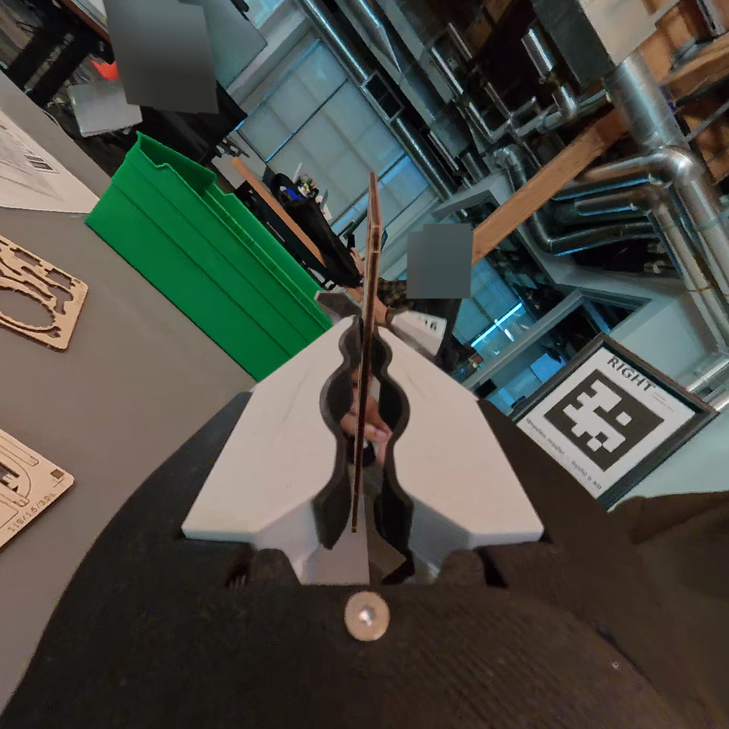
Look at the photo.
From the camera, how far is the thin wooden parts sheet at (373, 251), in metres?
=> Looks like 0.119 m.
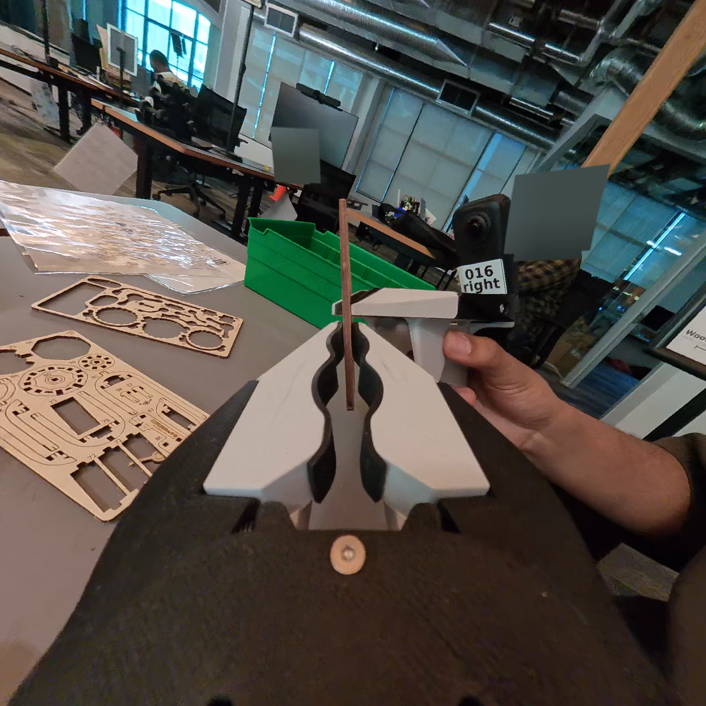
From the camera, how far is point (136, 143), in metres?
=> Looks like 2.659 m.
